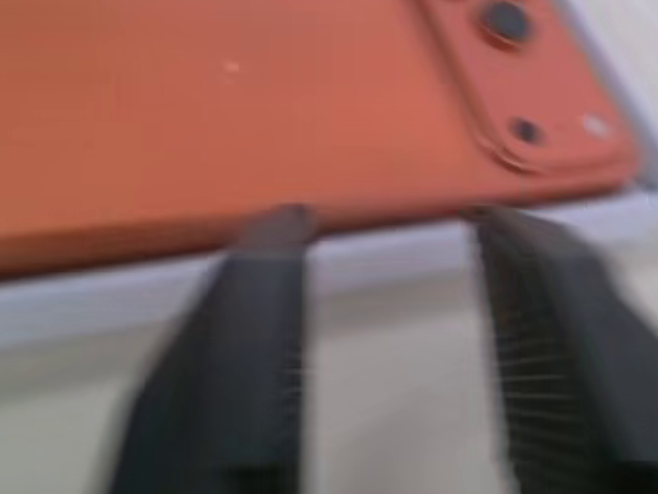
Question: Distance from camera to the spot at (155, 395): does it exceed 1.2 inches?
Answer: yes

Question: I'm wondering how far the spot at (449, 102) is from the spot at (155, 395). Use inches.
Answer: 5.1 inches

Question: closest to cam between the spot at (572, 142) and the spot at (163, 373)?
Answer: the spot at (163, 373)

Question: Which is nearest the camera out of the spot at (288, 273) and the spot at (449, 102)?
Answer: the spot at (288, 273)

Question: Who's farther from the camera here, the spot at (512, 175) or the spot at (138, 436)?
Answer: the spot at (512, 175)

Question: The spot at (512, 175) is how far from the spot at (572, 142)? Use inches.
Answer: 0.9 inches

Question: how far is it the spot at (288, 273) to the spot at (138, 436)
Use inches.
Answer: 0.9 inches

